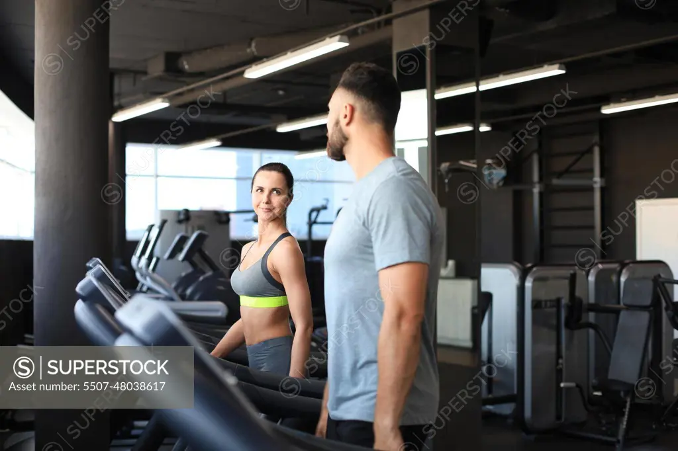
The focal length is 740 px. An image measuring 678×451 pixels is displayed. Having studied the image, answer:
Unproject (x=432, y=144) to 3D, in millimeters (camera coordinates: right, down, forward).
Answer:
(660, -571, 5215)

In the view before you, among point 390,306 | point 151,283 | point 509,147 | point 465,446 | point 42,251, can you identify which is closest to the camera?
point 390,306

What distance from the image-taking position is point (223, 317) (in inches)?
243

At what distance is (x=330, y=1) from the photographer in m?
7.16

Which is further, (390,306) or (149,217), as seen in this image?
(149,217)

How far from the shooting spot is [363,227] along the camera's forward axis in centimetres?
149

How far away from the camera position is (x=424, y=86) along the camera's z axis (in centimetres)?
547

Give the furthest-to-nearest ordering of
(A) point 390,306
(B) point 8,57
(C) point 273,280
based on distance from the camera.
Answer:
1. (B) point 8,57
2. (C) point 273,280
3. (A) point 390,306

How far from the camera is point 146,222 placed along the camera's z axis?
13.0m

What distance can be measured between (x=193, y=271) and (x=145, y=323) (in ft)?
25.1

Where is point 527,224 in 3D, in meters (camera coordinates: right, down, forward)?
(3.31, -0.02, 13.02)

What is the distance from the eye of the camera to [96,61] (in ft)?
12.0

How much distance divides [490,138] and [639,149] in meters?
3.16

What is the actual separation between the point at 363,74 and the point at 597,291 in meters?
5.17

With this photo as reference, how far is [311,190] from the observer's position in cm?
1455

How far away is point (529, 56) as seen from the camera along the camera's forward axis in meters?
9.62

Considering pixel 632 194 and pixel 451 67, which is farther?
pixel 632 194

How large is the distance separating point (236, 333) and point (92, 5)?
200cm

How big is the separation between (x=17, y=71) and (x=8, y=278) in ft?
16.3

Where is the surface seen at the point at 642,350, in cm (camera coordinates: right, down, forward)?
(214, 88, 521)

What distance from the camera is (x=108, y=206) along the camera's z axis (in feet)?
12.3

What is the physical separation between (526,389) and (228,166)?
29.6ft

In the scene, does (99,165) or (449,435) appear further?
(449,435)
